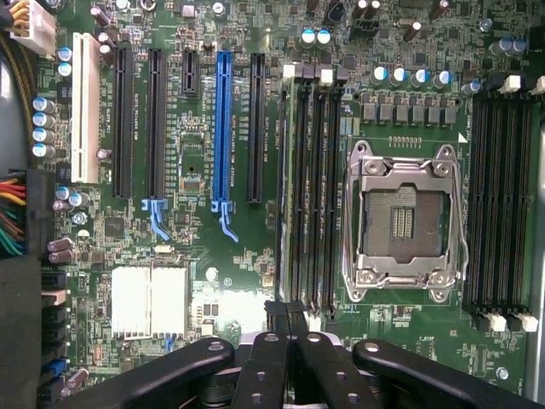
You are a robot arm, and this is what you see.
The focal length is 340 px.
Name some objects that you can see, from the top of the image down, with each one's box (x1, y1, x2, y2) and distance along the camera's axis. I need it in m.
cylindrical capacitor: [90, 5, 111, 27]; 0.194 m
cylindrical capacitor: [403, 21, 422, 42]; 0.202 m
white PCI slot: [71, 33, 100, 183]; 0.194 m
cylindrical capacitor: [489, 37, 513, 56]; 0.209 m
black PCIe slot: [112, 48, 134, 199]; 0.198 m
black PCIe slot: [146, 49, 167, 199]; 0.203 m
blue PCIe slot: [211, 51, 238, 242]; 0.203 m
black PCIe slot: [247, 54, 265, 204]; 0.210 m
cylindrical capacitor: [370, 66, 387, 86]; 0.205 m
cylindrical capacitor: [389, 67, 406, 87]; 0.206 m
cylindrical capacitor: [432, 71, 451, 89]; 0.209 m
cylindrical capacitor: [32, 112, 56, 129]; 0.197 m
cylindrical capacitor: [32, 128, 54, 143]; 0.197 m
cylindrical capacitor: [32, 143, 55, 158]; 0.197 m
cylindrical capacitor: [55, 186, 76, 200]; 0.200 m
cylindrical capacitor: [68, 192, 89, 207]; 0.200 m
cylindrical capacitor: [47, 237, 73, 252]; 0.205 m
cylindrical capacitor: [48, 250, 73, 264]; 0.204 m

